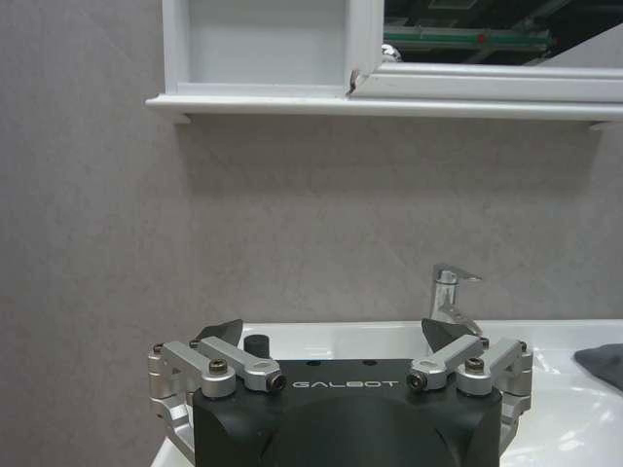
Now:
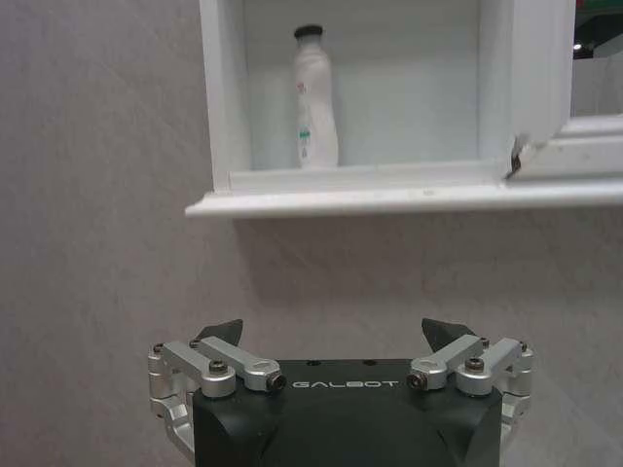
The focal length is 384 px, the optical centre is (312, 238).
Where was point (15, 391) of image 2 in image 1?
out of view
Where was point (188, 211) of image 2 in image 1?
[148, 102]
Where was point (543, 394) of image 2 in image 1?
[386, 259]
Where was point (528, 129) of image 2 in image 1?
[359, 66]
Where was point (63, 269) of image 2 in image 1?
[32, 165]
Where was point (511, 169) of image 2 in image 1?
[350, 89]
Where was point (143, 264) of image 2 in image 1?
[102, 162]
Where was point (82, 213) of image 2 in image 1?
[52, 120]
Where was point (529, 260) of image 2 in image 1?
[376, 166]
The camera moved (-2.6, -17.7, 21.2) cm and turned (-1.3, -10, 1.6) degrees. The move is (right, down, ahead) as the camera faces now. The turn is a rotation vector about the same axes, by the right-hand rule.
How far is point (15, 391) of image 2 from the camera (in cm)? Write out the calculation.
Same point in image 1: out of view, so can't triangulate
Estimated depth ≈ 57.2 cm
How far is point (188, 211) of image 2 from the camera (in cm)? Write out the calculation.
Same point in image 1: (148, 102)
Lens distortion: small
Corrected for the turn = (148, 102) rotated by (1.3, 10, -1.6) degrees = (218, 104)
Disparity in y = 104 − 211 = -107 px
Pixels from centre = 104 − 238 = -134 px
Depth = (focal length × move down − pixels from centre × move ahead) ÷ disparity = (384 × (-17.7) − (-134) × 21.2) ÷ (-107) = (-6796.8 − (-2840.8)) ÷ (-107) = -3956 ÷ (-107) = 37.0 cm
